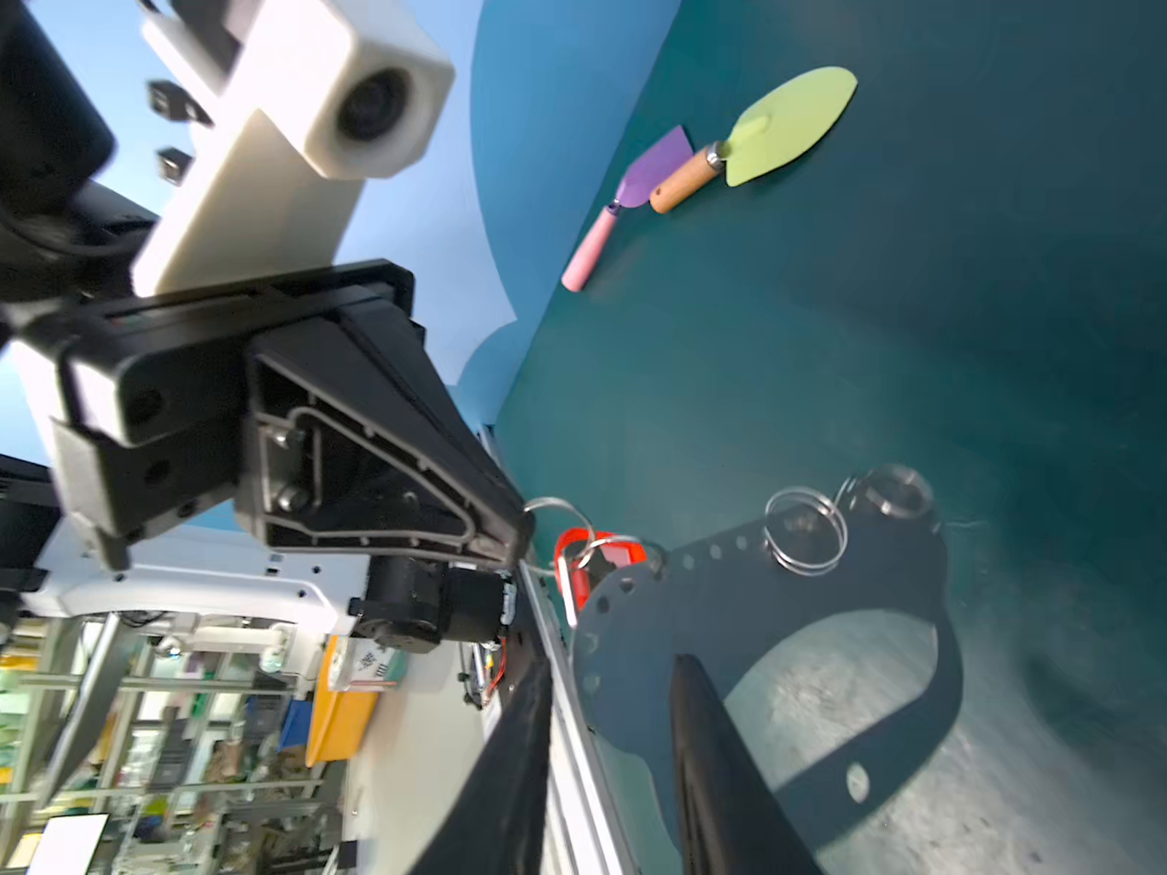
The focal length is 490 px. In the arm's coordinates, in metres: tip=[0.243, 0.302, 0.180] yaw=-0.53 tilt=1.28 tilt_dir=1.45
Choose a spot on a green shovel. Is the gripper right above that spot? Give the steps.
Green shovel: at (788, 125)
Where the gripper would land: (973, 713)
Error right in the picture ~ 0.021 m (measured parallel to the ground, though from here the point appears left of the landing spot)
Error up in the picture ~ 0.332 m
Picture right, in the arm's axes = (cos(yaw), sin(yaw)) = (cos(-0.53), sin(-0.53)) = (0.863, -0.506)
Picture up, in the arm's axes = (-sin(yaw), cos(yaw)) = (0.506, 0.863)
Move = error right * picture right + error up * picture up = 0.021 * (0.863, -0.506) + 0.332 * (0.506, 0.863) = (0.186, 0.276) m
New position = tip + move = (0.243, 0.302) + (0.186, 0.276) = (0.429, 0.578) m
Distance to move = sqrt(0.186**2 + 0.276**2) = 0.333 m
Lined up (within 0.02 m)? 0.333 >= 0.02, so no
